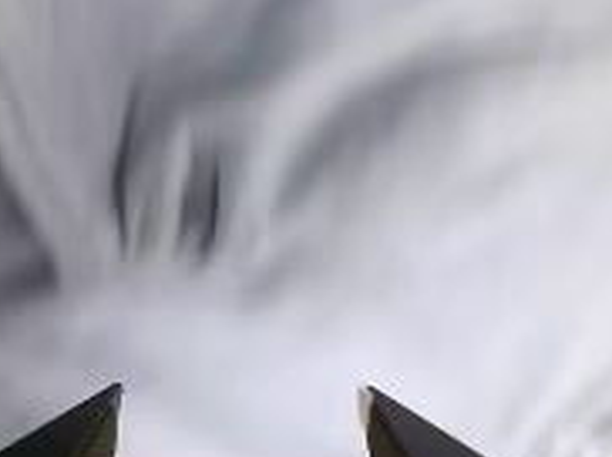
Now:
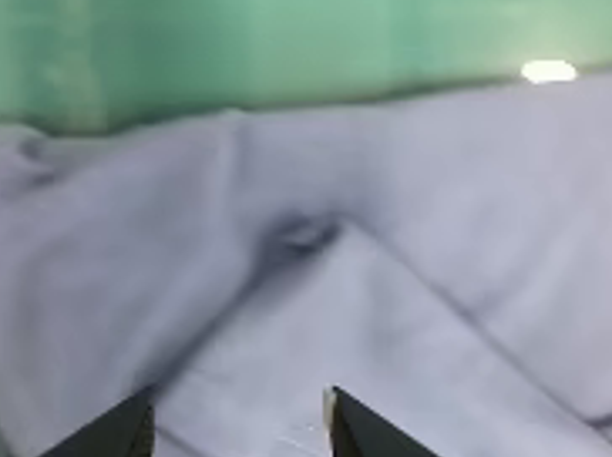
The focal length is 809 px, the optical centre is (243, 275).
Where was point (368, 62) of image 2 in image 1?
out of view
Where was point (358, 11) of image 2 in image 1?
out of view
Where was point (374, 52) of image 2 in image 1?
out of view
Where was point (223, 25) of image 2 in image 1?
out of view
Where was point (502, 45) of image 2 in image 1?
out of view
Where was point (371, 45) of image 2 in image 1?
out of view
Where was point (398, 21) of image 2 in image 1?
out of view
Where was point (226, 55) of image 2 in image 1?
out of view
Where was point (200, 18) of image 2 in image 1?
out of view
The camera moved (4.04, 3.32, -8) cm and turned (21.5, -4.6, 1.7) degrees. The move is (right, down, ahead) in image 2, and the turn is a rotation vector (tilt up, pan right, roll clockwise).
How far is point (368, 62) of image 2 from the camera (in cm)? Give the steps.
Same point in image 1: out of view, so can't triangulate
Estimated depth ≈ 28.8 cm
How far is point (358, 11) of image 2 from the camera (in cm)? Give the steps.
Same point in image 1: out of view, so can't triangulate
Estimated depth ≈ 28.3 cm
